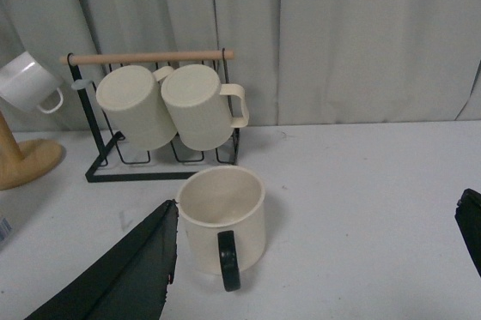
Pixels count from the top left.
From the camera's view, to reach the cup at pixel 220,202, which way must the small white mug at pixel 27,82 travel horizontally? Right
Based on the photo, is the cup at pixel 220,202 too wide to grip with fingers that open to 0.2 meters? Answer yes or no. No
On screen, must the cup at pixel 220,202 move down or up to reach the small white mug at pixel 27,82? Up
